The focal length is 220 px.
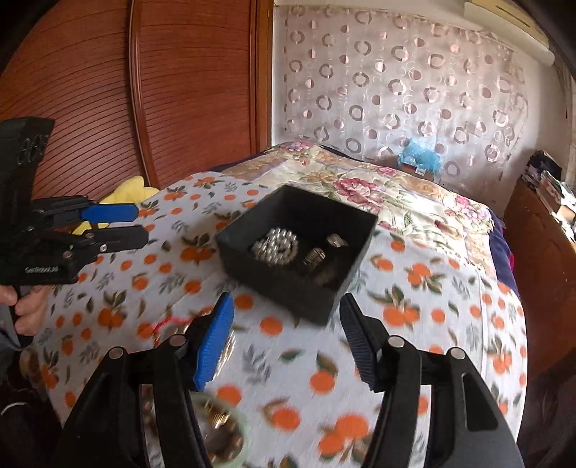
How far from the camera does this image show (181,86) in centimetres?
69.7

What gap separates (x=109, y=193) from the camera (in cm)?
65.9

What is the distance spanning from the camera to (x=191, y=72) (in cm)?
69.6

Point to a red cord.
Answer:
[169,320]

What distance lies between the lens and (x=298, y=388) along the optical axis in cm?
15.3

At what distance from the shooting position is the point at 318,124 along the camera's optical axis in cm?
190.3

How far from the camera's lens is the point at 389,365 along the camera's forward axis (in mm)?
65

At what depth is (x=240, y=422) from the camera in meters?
0.128

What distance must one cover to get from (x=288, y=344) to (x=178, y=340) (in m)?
0.132

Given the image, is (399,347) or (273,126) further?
(273,126)

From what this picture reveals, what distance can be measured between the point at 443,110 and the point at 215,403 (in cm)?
209.5

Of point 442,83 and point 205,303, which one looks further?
point 442,83

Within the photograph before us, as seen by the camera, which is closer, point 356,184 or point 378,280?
point 378,280

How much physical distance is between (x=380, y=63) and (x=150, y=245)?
79.51 inches

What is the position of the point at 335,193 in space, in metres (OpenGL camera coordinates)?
(0.220, 0.223, -0.969)

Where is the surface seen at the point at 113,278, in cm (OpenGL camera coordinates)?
(-23.1, -4.7, -22.8)

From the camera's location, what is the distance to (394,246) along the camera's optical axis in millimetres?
281

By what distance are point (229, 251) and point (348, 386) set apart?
16.2cm

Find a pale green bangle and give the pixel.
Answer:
(240,428)
